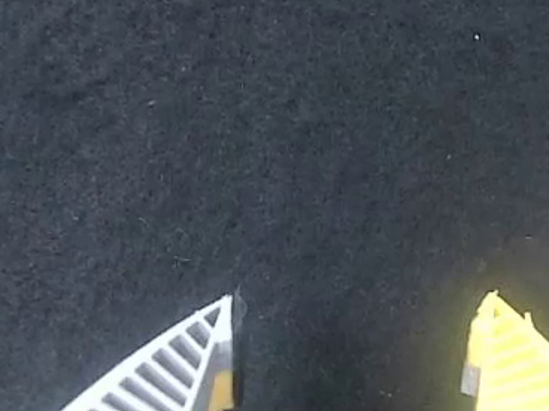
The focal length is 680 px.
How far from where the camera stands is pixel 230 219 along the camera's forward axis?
0.18m

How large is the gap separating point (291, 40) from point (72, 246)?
0.08 meters

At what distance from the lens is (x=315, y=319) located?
0.17 metres

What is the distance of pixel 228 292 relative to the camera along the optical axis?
169mm

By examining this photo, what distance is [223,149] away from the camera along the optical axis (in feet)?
0.60

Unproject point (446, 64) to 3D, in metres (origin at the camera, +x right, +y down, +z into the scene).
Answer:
(0.051, -0.042, 0.201)

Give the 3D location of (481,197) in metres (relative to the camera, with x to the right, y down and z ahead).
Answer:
(0.058, -0.002, 0.187)

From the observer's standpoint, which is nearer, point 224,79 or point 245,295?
point 245,295

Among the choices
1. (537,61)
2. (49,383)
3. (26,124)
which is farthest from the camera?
(537,61)

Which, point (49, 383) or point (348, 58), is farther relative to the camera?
point (348, 58)

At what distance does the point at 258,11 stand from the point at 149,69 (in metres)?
0.04

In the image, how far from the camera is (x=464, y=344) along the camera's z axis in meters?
0.17

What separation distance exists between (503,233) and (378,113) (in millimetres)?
48

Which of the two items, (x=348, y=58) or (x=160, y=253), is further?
(x=348, y=58)

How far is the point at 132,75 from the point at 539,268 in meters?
0.12

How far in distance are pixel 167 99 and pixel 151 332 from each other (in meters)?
0.06

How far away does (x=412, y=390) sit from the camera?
166 mm

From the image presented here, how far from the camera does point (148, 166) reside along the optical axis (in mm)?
178

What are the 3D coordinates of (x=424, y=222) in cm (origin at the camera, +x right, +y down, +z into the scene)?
(4.1, 0.5, 18.2)

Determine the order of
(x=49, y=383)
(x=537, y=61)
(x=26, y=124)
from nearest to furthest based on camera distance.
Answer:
(x=49, y=383)
(x=26, y=124)
(x=537, y=61)

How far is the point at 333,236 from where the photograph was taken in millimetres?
177

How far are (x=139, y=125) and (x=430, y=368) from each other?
0.321ft

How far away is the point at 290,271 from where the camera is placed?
6.80 inches
